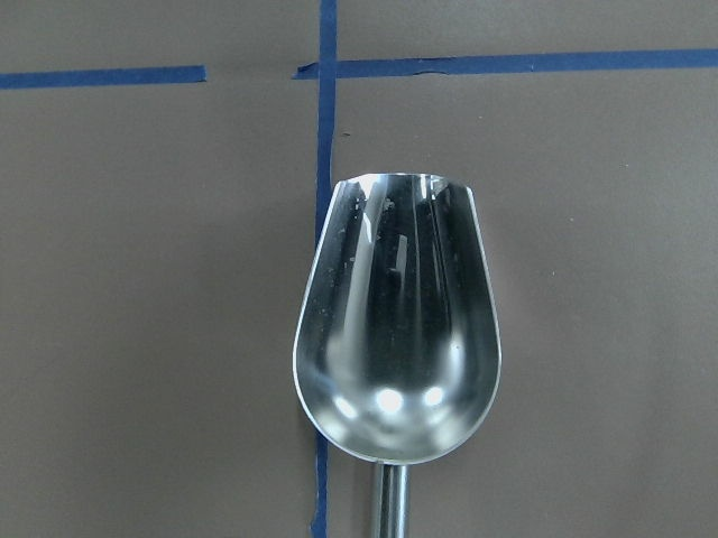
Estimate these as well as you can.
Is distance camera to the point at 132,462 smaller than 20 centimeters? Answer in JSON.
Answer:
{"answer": false}
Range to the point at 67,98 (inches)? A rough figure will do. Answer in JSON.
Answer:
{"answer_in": 12}
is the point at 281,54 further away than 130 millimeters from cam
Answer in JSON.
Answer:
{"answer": true}
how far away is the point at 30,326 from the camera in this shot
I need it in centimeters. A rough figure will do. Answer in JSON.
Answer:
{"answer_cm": 31}
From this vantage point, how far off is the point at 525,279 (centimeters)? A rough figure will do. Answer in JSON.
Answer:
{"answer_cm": 28}
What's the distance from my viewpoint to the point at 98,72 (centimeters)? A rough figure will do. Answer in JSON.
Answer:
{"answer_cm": 31}
